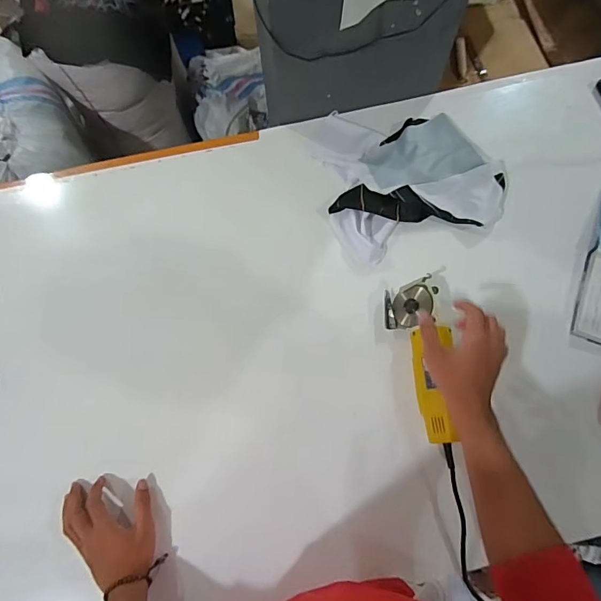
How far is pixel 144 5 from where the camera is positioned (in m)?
1.166

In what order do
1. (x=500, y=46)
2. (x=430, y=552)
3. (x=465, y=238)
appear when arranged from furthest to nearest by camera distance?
1. (x=500, y=46)
2. (x=465, y=238)
3. (x=430, y=552)

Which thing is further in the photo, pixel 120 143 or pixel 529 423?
pixel 120 143

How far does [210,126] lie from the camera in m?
1.487

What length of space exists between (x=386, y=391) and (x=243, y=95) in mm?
1236

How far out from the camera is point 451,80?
1023 mm

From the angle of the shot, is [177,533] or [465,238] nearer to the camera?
[177,533]

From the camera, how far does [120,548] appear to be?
0.564 metres

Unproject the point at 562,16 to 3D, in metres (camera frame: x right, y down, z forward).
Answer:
(0.738, -0.798, 1.195)

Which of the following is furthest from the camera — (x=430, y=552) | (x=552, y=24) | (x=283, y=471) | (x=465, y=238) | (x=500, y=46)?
(x=552, y=24)

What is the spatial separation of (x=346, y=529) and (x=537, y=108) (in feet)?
2.772

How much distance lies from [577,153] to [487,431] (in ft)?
2.008

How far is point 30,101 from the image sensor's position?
108.4cm

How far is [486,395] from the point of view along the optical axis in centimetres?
51.6

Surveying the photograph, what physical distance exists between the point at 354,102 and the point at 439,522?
0.741 m

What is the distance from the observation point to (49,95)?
3.627ft

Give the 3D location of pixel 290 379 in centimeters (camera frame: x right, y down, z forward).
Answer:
(-1.7, 13.0, 69.7)

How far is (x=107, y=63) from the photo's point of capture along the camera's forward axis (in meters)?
1.156

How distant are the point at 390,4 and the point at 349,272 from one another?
421 millimetres

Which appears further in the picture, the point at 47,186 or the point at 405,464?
the point at 47,186

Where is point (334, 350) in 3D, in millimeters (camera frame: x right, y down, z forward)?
(56, 83, 702)

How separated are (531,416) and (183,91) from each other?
1539mm

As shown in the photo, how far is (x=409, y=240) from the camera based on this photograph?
74.5 cm
